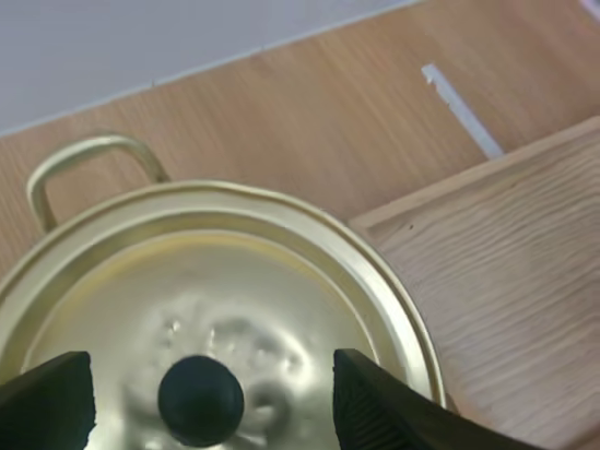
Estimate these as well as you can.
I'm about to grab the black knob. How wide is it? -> 2.5 cm wide.
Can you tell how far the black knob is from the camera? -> The camera is 12.3 cm from the black knob.
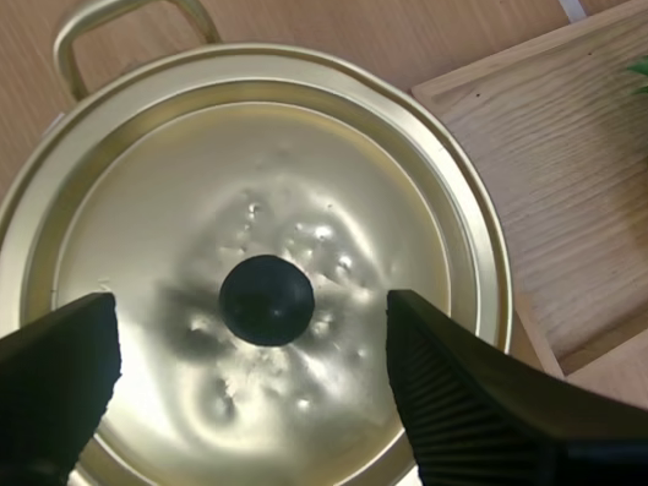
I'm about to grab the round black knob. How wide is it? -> 2.9 cm wide.
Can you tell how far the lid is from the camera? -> The camera is 16.3 cm from the lid.
